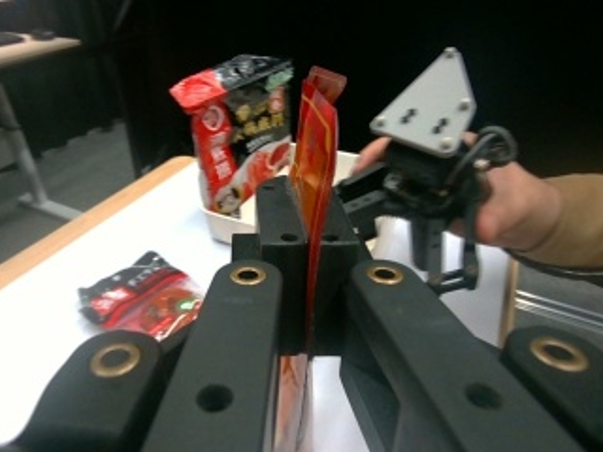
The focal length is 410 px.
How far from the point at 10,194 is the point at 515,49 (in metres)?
2.195

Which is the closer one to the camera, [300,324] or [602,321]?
[300,324]

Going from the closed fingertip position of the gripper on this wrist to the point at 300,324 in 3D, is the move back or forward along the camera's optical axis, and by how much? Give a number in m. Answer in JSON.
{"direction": "back", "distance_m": 0.018}

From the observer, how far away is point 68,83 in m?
2.274

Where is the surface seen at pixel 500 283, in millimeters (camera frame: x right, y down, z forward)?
(221, 64, 478)

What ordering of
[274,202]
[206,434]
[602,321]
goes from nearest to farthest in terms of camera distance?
[206,434] < [274,202] < [602,321]

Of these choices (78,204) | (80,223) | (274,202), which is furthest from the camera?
(78,204)

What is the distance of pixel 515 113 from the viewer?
2.969 feet

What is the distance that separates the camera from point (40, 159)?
225.4 cm

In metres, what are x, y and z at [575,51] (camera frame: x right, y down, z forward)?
(0.507, -0.325, 0.805)

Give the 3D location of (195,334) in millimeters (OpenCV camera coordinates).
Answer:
(-16, 16, 60)

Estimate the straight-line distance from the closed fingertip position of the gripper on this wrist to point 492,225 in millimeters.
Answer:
218

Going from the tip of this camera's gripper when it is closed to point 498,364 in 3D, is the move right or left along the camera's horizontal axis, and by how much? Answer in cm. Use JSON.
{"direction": "right", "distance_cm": 3.1}

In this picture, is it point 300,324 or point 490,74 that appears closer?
point 300,324

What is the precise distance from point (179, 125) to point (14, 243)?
33.88 inches

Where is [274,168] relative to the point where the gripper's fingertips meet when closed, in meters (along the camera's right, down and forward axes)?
(-0.032, -0.071, 0.430)

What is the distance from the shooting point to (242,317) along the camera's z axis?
6.5 centimetres

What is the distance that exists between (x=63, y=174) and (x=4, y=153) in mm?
481

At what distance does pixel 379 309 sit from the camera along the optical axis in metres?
0.068

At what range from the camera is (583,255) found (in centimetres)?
33.4

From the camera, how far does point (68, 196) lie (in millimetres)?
1897

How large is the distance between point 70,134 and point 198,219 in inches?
89.43

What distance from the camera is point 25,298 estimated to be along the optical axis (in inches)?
17.06

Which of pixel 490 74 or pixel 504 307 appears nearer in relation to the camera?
pixel 504 307

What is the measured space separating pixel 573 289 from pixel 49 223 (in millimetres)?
2081

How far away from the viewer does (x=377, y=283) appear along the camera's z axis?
0.076 m

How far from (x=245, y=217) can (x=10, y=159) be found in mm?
1676
